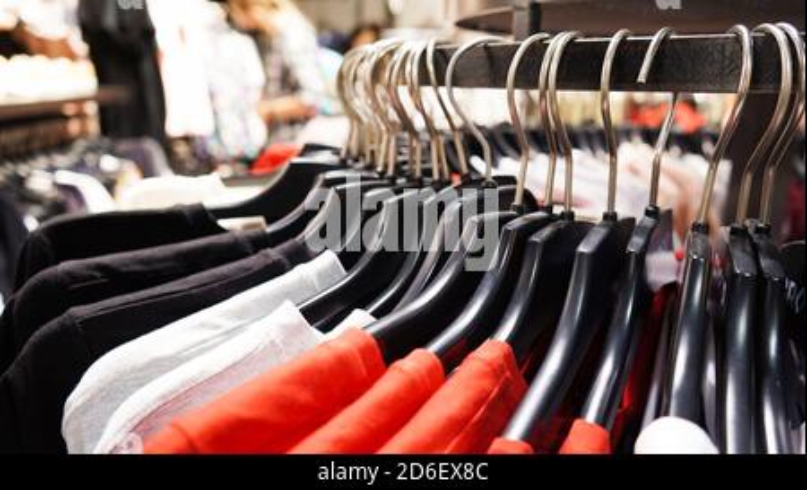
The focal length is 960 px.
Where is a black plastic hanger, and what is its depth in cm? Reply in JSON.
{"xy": [743, 293], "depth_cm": 57.2}
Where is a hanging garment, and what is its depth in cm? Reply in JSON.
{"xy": [180, 349], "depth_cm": 55.8}
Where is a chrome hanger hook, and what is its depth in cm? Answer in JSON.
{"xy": [730, 122], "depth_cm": 58.6}
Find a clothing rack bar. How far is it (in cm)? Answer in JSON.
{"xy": [589, 56], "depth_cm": 62.0}
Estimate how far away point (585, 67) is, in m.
0.623
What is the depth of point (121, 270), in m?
0.664
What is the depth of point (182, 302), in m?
0.621
